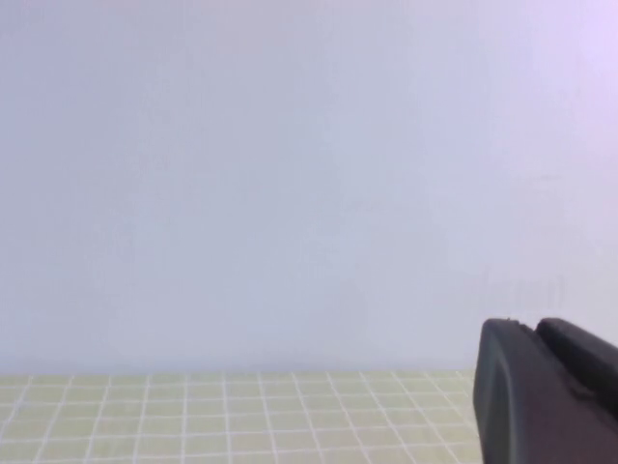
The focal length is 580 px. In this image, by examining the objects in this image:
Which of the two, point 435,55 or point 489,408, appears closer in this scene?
point 489,408

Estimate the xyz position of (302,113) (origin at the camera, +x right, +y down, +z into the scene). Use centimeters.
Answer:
(-0.3, -15.9, 73.4)

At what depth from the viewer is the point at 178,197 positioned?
738 millimetres

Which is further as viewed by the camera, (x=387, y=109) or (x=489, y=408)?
(x=387, y=109)

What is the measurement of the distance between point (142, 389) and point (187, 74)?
398mm

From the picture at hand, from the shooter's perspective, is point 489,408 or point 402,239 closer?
point 489,408

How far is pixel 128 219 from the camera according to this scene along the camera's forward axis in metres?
0.737

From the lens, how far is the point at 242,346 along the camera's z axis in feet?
2.645

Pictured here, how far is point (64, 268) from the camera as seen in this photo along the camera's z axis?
743mm

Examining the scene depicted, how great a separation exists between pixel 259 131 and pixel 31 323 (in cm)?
38.3

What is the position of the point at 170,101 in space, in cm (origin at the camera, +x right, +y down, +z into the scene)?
(-16.3, -16.7, 70.9)

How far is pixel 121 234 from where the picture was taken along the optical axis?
0.741 m

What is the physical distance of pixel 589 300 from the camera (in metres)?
0.859

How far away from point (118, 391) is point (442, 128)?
0.537m

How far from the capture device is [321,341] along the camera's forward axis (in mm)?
820

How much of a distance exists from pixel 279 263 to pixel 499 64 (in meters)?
0.383

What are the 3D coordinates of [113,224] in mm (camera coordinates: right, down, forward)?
(-241, -19, 736)

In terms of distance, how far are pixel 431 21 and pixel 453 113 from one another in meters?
0.117

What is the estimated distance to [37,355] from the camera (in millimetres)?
770

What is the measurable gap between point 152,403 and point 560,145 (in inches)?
24.69

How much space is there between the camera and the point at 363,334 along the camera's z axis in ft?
2.710
